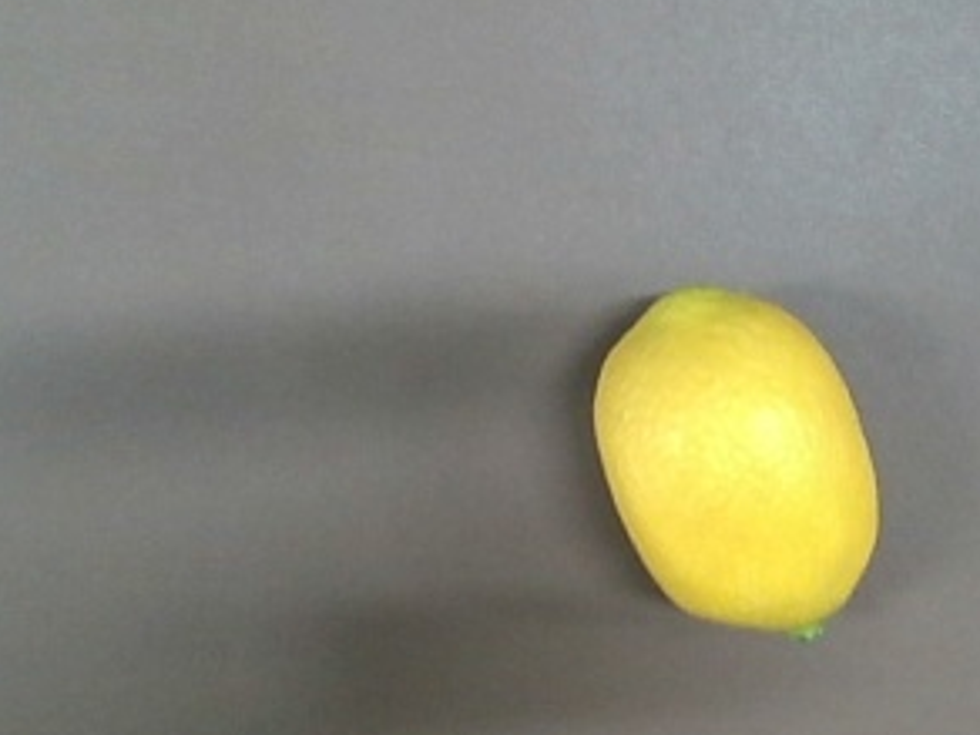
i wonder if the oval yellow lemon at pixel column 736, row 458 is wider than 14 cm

Nope.

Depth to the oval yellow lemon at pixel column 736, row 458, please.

I'd say 28.4 cm.

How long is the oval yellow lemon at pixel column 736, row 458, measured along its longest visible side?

That's around 8.4 cm.

